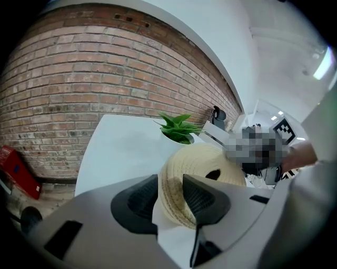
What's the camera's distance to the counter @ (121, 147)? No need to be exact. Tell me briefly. Close to 251 mm.
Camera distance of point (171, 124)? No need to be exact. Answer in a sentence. Its depth is about 208 mm.
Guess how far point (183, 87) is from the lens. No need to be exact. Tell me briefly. Around 631 mm.
